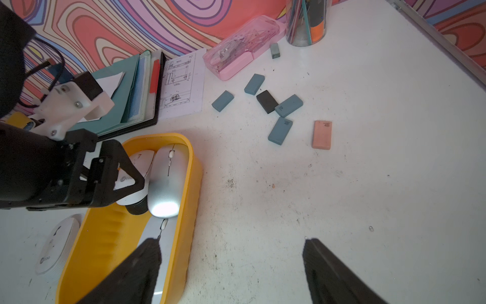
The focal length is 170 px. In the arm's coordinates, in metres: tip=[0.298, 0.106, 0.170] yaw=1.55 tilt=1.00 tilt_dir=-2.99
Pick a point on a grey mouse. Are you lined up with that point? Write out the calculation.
Grey mouse: at (171, 158)
Where the gripper would land if lowered straight down: (266, 252)
Offset right in the picture ≈ -0.134 m
Offset up in the picture ≈ 0.119 m
Picture right, in the arm's axes = (cos(yaw), sin(yaw)) = (cos(1.55), sin(1.55)) = (0.021, 1.000)
Picture up, in the arm's axes = (-sin(yaw), cos(yaw)) = (-1.000, 0.021)
Move = offset right * picture right + offset up * picture up = -0.134 * (0.021, 1.000) + 0.119 * (-1.000, 0.021) = (-0.122, -0.132) m
Goal = tip + move = (0.298, 0.106) + (-0.122, -0.132) = (0.176, -0.026) m
Length of the move = sqrt((-0.122)^2 + (-0.132)^2) = 0.180 m
Lined up (within 0.02 m)? 0.180 >= 0.02, so no
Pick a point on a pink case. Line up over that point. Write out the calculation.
Pink case: at (235, 52)
Where the gripper would land if lowered straight down: (266, 252)
Offset right in the picture ≈ -0.040 m
Offset up in the picture ≈ 0.400 m
Picture right, in the arm's axes = (cos(yaw), sin(yaw)) = (cos(1.55), sin(1.55)) = (0.021, 1.000)
Picture up, in the arm's axes = (-sin(yaw), cos(yaw)) = (-1.000, 0.021)
Move = offset right * picture right + offset up * picture up = -0.040 * (0.021, 1.000) + 0.400 * (-1.000, 0.021) = (-0.401, -0.032) m
Goal = tip + move = (0.298, 0.106) + (-0.401, -0.032) = (-0.103, 0.074) m
Length of the move = sqrt((-0.401)^2 + (-0.032)^2) = 0.402 m
Lined up already (within 0.02 m)? 0.402 >= 0.02, so no
